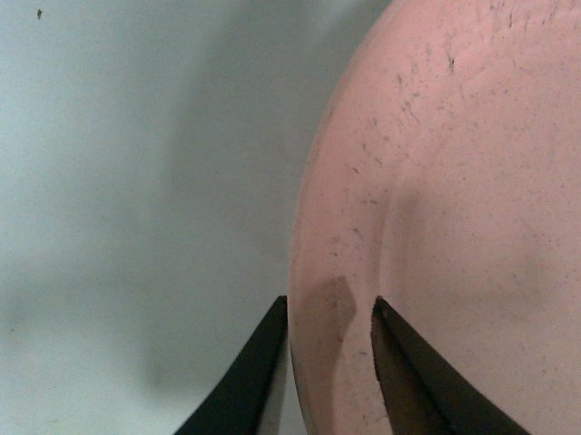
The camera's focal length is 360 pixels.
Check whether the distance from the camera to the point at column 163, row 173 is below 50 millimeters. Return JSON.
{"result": false}
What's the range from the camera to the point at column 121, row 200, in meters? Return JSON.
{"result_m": 0.109}
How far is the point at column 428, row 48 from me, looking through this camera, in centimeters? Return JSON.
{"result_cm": 10.3}
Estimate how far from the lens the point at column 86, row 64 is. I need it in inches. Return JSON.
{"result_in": 4.3}
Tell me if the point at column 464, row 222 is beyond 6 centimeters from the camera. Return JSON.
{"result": true}
